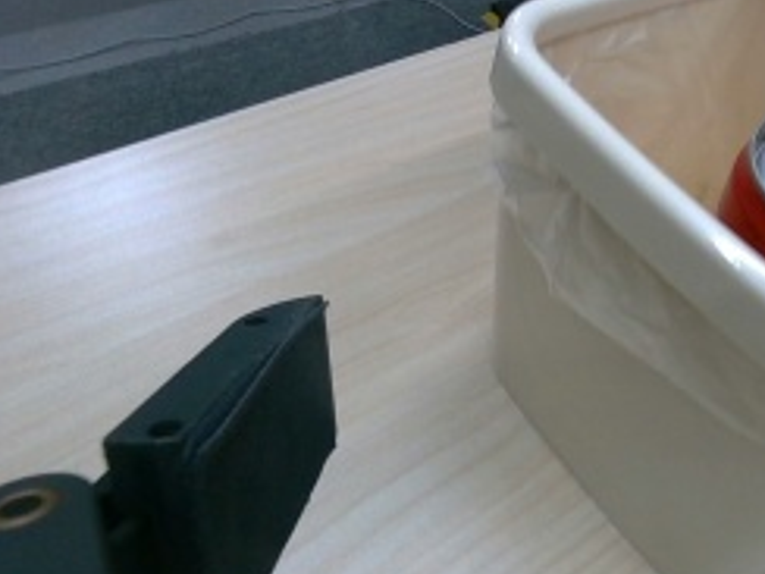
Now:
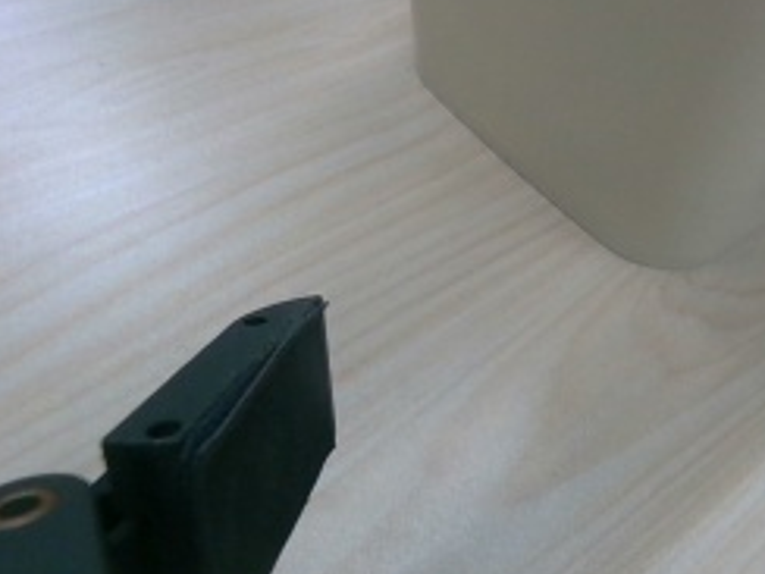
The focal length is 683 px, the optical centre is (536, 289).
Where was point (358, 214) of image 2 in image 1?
[448, 534]
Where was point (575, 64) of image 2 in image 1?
[640, 460]
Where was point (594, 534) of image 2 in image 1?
out of view
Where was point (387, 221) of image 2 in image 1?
[472, 541]
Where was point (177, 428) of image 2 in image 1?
on the gripper
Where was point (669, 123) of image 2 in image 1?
[716, 532]
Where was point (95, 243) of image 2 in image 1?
hidden
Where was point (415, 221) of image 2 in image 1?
[495, 541]
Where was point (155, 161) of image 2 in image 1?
hidden
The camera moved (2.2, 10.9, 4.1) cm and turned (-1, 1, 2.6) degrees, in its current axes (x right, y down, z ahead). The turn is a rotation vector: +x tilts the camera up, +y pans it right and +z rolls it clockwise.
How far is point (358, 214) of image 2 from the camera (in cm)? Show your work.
In image 1: (448, 534)
Lens distortion: small
Without the rotation = (448, 534) rotated by (1, -1, -2.6) degrees = (447, 525)
Shift in y = 525 - 214 = 311 px
Pixels from centre = 525 - 289 = 236 px
Depth = (focal length · move down - pixels from centre · move ahead) / shift = (683 · 10.9 - 236 · 4.1) / 311 = (7444.7 - 967.6) / 311 = 6477.1 / 311 = 20.8 cm
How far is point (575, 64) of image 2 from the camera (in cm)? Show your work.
In image 1: (640, 460)
Lens distortion: small
Without the rotation = (640, 460) rotated by (1, -1, -2.6) degrees = (635, 442)
Shift in y = 442 - 64 = 378 px
Pixels from centre = 442 - 289 = 153 px
Depth = (focal length · move down - pixels from centre · move ahead) / shift = (683 · 10.9 - 153 · 4.1) / 378 = (7444.7 - 627.3) / 378 = 6817.4 / 378 = 18.0 cm
